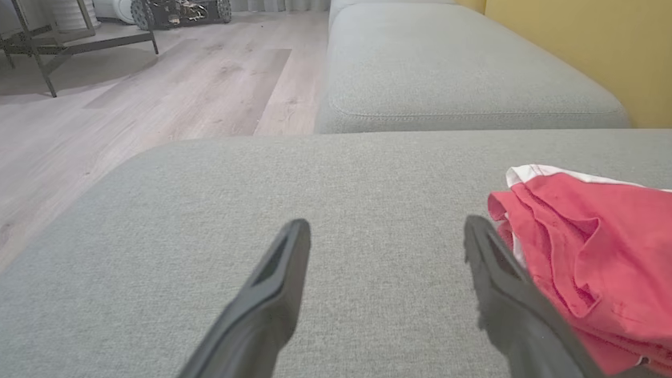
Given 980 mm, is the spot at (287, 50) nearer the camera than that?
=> No.
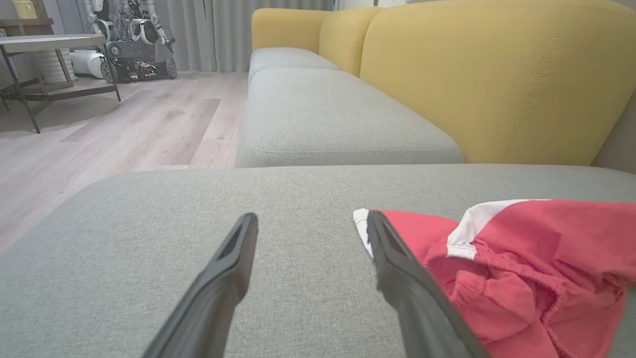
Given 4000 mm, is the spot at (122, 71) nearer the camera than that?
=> Yes.
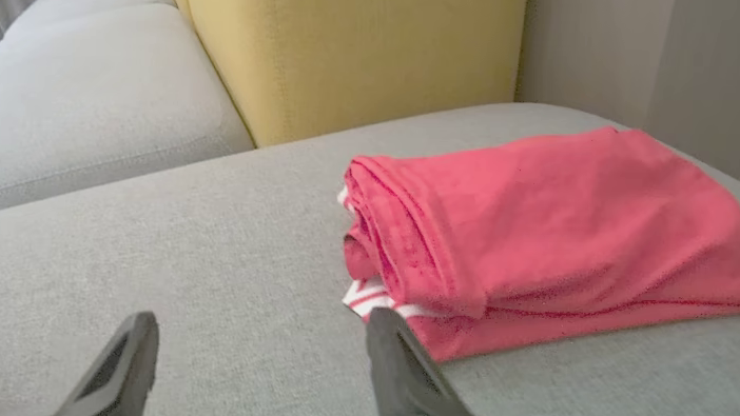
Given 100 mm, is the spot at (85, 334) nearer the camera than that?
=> No.
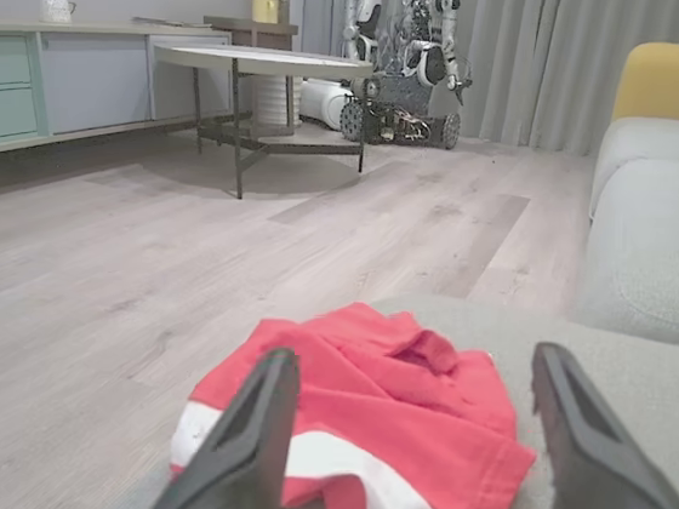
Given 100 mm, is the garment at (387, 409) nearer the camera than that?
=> No.
